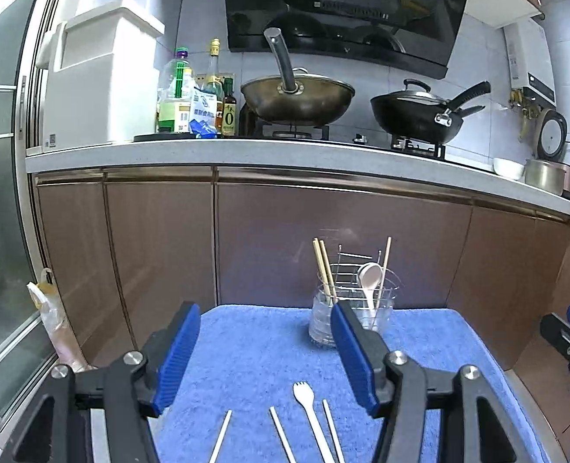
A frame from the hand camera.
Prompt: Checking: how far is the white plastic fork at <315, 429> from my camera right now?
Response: It's about 284 millimeters away.

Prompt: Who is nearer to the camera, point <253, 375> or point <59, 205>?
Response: Point <253, 375> is nearer.

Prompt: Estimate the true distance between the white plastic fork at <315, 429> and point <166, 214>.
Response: My estimate is 465 millimeters.

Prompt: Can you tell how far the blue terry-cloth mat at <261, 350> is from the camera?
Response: The camera is 433 millimeters from the blue terry-cloth mat at <261, 350>.

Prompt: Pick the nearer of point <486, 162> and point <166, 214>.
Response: That's point <166, 214>.

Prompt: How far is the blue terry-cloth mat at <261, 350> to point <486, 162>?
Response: Roughly 1294 millimeters.

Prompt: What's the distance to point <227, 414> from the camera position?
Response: Somewhere near 298 millimeters.

